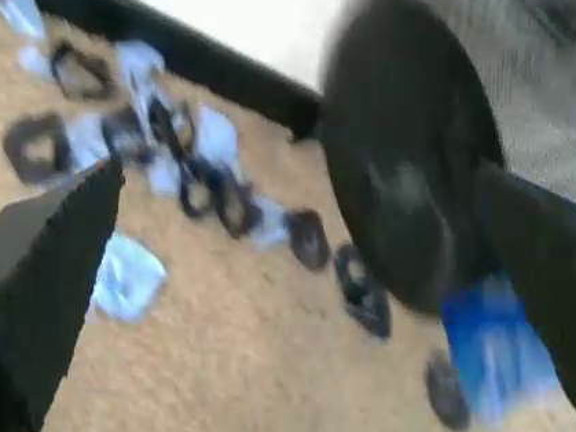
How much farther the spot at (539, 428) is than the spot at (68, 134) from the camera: 164 millimeters.
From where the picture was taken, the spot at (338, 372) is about 435 millimeters away.
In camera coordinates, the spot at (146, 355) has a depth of 345 millimeters.
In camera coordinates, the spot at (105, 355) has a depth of 328 millimeters.
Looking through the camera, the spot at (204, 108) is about 468 millimeters away.
